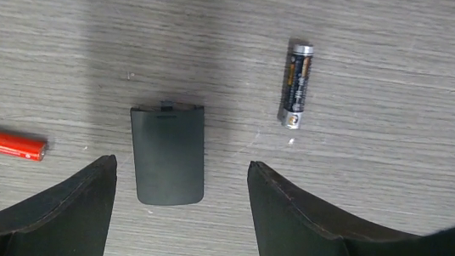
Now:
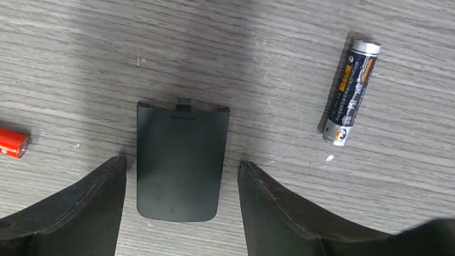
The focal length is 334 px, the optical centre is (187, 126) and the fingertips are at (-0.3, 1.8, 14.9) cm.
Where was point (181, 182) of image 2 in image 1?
[171, 172]
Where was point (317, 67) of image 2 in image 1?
[269, 68]
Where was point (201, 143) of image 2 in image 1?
[184, 136]
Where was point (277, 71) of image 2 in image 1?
[237, 73]
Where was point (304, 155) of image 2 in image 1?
[269, 140]
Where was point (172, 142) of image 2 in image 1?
[160, 138]
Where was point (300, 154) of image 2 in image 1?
[266, 140]
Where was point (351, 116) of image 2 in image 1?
[300, 103]
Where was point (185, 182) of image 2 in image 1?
[174, 172]
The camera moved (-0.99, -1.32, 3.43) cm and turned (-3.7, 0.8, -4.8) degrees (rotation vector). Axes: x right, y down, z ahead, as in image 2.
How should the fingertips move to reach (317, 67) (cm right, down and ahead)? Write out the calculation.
Match in image 1: (269, 68)
Lens distortion: small
Without the rotation = (269, 68) rotated by (3.7, -0.8, 4.8) degrees = (271, 53)
Parallax in x = 271 − 317 = -46 px
Pixels from centre = 271 − 187 = 84 px
Depth = (focal length × move right − pixels from centre × move ahead) / parallax = (334 × (-0.99) − 84 × 3.43) / (-46) = (-330.66 − 288.12) / (-46) = -618.78 / (-46) = 13.5 cm
Right of the camera = (x − centre x) × depth / focal length = (317 − 187) × 13.5 / 334 = 5.3 cm
Down from the camera = (y − centre y) × depth / focal length = (67 − 126) × 13.5 / 334 = -2.4 cm
From the fingertips = (right, down, depth) − fingertips = (5.3, -2.4, 13.5) − (-0.3, 1.8, 14.9) = (5.6, -4.2, -1.4) cm
Would the fingertips close on that exact spot? no
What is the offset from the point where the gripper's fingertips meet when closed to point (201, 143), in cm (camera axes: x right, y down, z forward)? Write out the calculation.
Match in image 1: (184, 136)
Lens distortion: small
Without the rotation = (184, 136) rotated by (3.7, -0.8, 4.8) degrees = (179, 114)
Parallax in y = 114 − 143 = -29 px
Pixels from centre = 114 − 126 = -12 px
Depth = (focal length × move down − pixels from centre × move ahead) / parallax = (334 × (-1.32) − (-12) × 3.43) / (-29) = (-440.88 − (-41.16)) / (-29) = -399.72 / (-29) = 13.8 cm
Right of the camera = (x − centre x) × depth / focal length = (201 − 187) × 13.8 / 334 = 0.6 cm
Down from the camera = (y − centre y) × depth / focal length = (143 − 126) × 13.8 / 334 = 0.7 cm
From the fingertips = (right, down, depth) − fingertips = (0.6, 0.7, 13.8) − (-0.3, 1.8, 14.9) = (0.9, -1.1, -1.1) cm
Would the fingertips close on that exact spot? maybe
